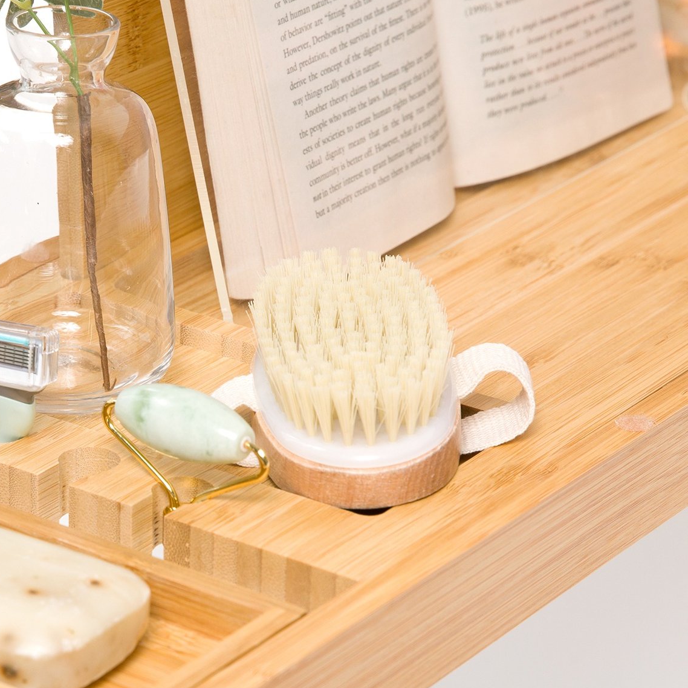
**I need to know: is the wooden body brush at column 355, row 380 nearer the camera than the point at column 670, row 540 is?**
Yes

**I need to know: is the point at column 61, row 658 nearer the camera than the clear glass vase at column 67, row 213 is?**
Yes

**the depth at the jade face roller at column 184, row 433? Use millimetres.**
747 mm or so.

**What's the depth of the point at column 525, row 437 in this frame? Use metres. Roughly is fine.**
Depth: 0.80 m.

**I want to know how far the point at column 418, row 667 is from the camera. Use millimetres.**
Maybe 721 mm.

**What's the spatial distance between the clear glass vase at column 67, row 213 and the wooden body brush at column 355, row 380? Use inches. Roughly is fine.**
6 in or so.

